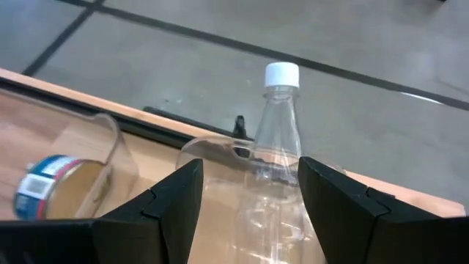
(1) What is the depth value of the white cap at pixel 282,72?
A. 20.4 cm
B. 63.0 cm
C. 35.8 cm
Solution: A
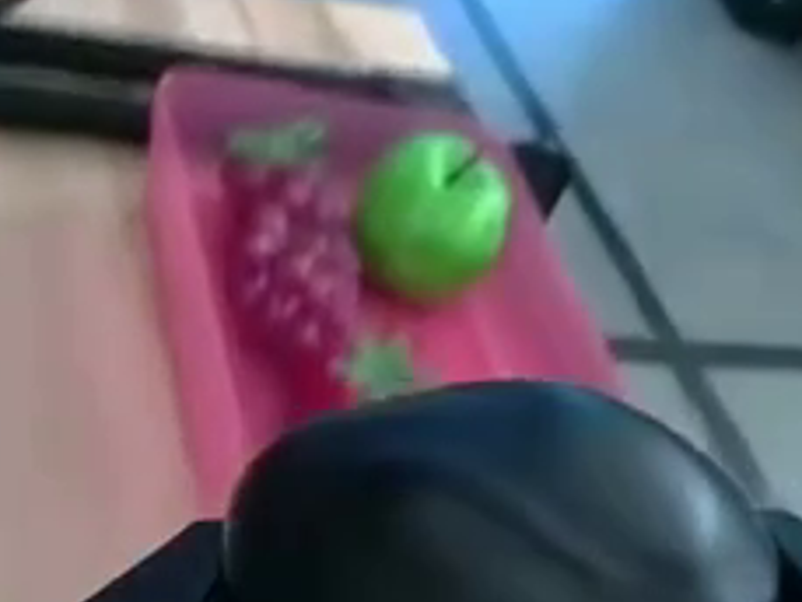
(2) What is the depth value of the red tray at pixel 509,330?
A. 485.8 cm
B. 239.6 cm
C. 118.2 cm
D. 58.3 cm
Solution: D
